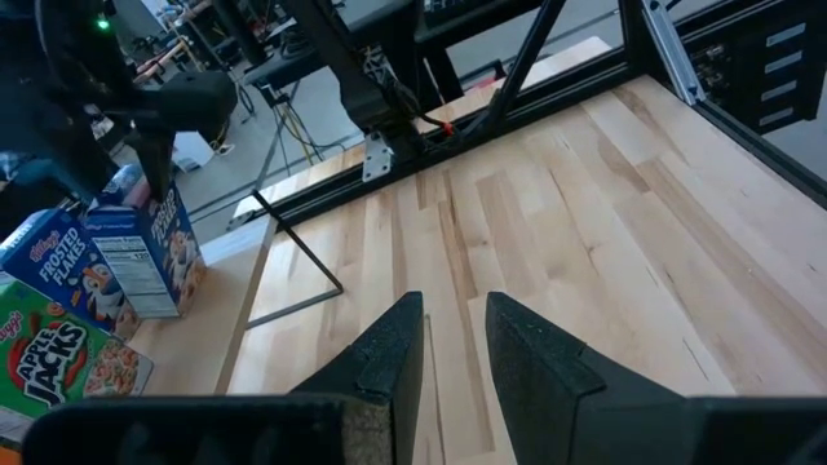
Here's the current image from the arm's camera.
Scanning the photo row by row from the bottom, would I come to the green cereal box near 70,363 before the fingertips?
yes
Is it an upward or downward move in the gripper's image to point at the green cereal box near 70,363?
down
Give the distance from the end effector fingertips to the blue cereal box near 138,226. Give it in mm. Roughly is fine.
314
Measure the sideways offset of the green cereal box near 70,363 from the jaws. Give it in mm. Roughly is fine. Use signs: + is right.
-259
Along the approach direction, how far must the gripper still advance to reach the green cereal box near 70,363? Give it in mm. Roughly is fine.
150
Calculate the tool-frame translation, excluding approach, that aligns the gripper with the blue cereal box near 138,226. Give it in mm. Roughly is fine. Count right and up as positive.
(-228, -48)
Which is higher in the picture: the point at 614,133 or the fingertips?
the point at 614,133
